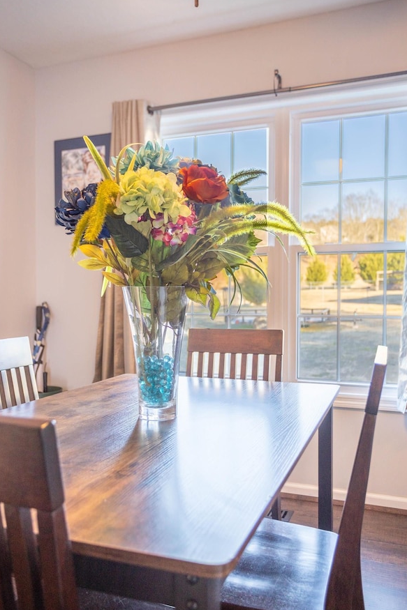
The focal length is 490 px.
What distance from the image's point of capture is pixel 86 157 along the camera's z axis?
11.0ft

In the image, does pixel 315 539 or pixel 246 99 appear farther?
pixel 246 99

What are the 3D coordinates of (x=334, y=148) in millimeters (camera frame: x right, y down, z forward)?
(775, -929, 2948)

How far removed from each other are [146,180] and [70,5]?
2.17m

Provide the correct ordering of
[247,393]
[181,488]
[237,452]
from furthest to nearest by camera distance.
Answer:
[247,393] → [237,452] → [181,488]

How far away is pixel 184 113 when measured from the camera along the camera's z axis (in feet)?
10.3

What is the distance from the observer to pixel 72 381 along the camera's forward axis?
344 cm

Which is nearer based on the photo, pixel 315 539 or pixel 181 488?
pixel 181 488

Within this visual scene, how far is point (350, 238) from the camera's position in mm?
2909

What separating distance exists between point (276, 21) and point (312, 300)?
164 centimetres

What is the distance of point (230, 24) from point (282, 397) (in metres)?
2.33

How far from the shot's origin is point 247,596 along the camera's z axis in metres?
1.05

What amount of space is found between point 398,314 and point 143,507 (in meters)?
2.41

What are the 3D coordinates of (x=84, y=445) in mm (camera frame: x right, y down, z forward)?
(-264, 310, 1089)

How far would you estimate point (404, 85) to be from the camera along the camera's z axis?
106 inches

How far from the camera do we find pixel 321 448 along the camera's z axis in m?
1.67

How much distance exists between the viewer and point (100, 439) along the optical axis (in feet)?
3.71

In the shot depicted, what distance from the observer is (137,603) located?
3.31 ft

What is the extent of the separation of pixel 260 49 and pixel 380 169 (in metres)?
1.01

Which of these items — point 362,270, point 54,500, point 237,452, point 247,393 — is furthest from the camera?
point 362,270

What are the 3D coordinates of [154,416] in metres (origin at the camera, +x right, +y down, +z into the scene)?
(-0.13, 0.29, 1.30)

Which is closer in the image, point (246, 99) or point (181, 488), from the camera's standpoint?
point (181, 488)

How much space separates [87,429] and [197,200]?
0.62 m
